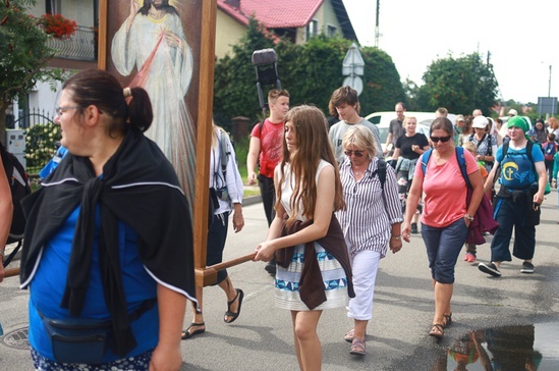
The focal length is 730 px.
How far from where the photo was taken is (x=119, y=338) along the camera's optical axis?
236cm

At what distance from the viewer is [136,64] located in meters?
4.27

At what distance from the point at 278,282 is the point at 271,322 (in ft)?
6.87

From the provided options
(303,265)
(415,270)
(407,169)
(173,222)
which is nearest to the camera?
(173,222)

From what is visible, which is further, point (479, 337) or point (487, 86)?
point (487, 86)

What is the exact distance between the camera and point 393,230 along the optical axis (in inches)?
219

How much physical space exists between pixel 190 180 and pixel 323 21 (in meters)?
42.2

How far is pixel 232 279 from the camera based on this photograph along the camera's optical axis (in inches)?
308

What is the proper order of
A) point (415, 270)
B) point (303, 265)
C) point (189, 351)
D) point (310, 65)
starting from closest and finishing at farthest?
1. point (303, 265)
2. point (189, 351)
3. point (415, 270)
4. point (310, 65)

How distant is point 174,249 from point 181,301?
18cm

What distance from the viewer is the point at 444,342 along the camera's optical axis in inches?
226

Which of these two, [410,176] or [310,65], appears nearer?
[410,176]

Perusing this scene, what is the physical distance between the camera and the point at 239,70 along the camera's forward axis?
29174 mm

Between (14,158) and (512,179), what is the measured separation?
5.95 meters

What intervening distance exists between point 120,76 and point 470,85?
103 ft

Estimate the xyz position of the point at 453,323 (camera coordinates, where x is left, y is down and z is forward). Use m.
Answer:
(-1.51, 1.19, 6.28)

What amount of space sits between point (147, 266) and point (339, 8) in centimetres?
4737

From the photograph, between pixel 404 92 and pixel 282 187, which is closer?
pixel 282 187

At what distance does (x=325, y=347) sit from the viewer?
18.2 feet

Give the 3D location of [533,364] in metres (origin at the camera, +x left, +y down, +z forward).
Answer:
(-1.84, 1.30, 5.27)

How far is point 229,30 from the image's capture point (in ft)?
127

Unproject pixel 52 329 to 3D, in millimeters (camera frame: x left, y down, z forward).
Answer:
(754, 478, 2420)

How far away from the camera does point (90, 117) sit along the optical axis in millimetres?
2392
